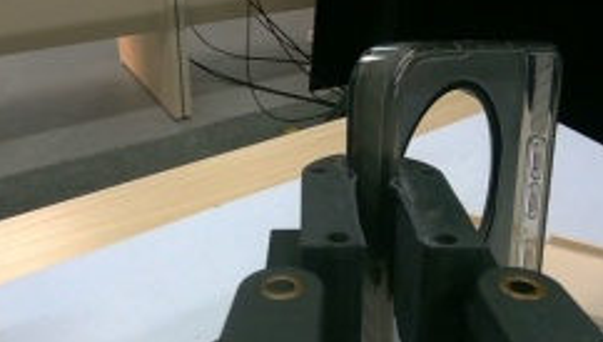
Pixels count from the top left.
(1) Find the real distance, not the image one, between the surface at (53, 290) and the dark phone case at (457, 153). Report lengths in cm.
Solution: Approximately 38.0 centimetres.
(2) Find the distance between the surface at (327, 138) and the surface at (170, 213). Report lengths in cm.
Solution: Approximately 19.9 centimetres.
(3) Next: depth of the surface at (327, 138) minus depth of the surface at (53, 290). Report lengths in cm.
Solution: Approximately 22.4 centimetres.
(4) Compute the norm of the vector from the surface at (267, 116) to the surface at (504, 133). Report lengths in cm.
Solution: Approximately 183.4 centimetres.
